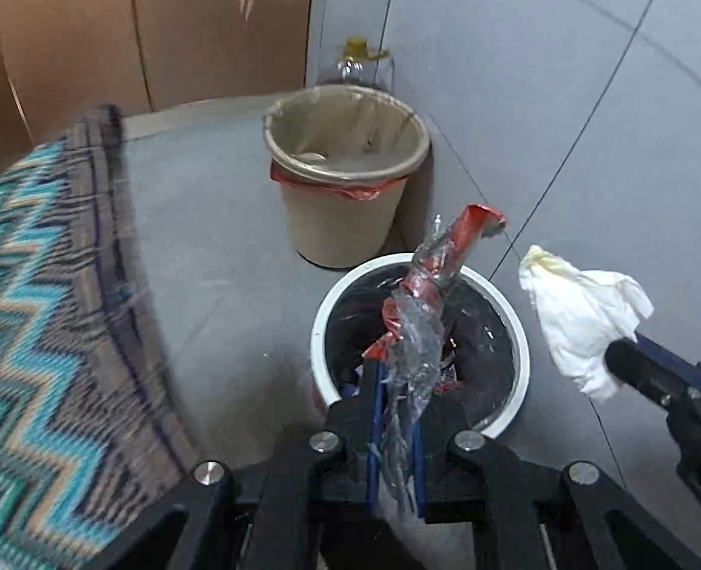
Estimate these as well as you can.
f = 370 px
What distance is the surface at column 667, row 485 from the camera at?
about 21.4 centimeters
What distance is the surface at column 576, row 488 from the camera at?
about 5.7 centimeters
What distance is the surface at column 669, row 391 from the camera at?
about 11.1 centimeters
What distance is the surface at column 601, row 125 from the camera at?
about 25.2 centimeters
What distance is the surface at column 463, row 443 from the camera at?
about 7.7 centimeters
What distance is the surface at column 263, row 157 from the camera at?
about 89.3 centimeters
